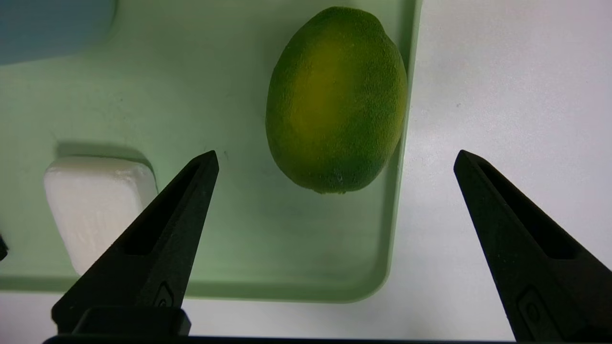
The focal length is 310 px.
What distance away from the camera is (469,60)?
0.560 ft

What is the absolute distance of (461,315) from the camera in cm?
25.0

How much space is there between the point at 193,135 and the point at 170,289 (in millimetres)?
134

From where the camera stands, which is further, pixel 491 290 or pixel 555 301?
pixel 491 290

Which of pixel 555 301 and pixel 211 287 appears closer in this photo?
pixel 555 301

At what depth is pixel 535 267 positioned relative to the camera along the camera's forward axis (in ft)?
0.24

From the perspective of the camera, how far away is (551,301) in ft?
0.22

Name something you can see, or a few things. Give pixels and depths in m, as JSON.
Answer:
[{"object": "fat green fruit", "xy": [336, 101], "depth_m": 0.122}]

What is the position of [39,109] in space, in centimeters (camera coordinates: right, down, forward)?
(-16.9, -4.1, 19.3)

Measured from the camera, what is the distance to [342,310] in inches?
10.01

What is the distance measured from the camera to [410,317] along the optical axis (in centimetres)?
25.4

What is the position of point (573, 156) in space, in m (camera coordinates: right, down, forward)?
(0.164, -0.011, 0.190)

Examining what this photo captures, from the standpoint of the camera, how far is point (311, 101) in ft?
0.40

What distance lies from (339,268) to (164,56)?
0.18 m

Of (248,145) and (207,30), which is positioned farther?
(248,145)

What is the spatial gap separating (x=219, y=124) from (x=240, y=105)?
0.061 ft

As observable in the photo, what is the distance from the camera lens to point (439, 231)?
0.715ft

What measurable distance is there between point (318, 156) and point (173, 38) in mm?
112
